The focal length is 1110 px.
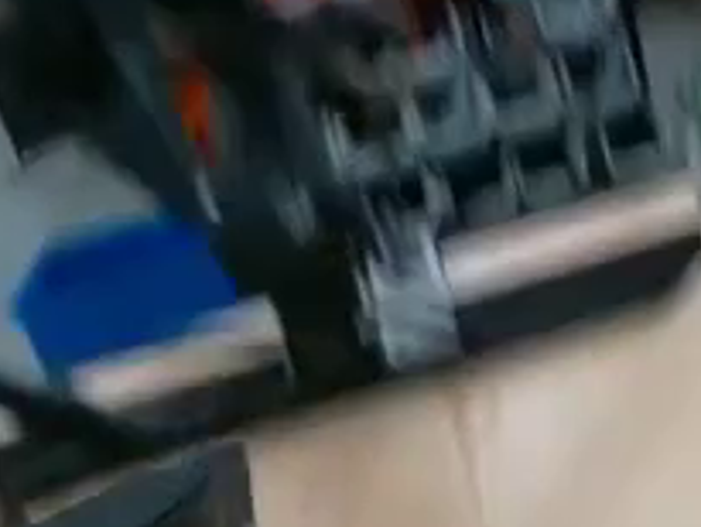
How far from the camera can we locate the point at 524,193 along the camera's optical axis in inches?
93.80

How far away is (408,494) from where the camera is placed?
604mm

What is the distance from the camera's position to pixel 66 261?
256.8cm

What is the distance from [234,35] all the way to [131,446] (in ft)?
1.223

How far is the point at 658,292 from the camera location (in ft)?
2.286

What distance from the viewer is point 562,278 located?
74.6 cm

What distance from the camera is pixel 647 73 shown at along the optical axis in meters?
2.275

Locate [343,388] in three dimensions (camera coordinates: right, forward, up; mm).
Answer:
(-1, 714, -80)

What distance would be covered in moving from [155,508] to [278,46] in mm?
325

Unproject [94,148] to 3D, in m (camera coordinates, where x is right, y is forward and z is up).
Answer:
(-0.081, 0.380, 0.037)

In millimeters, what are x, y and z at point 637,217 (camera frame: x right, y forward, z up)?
(217, 807, 35)

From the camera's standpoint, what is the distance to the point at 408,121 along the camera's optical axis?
2.331 m

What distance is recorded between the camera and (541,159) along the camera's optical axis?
2353 mm

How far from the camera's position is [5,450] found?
0.751 meters
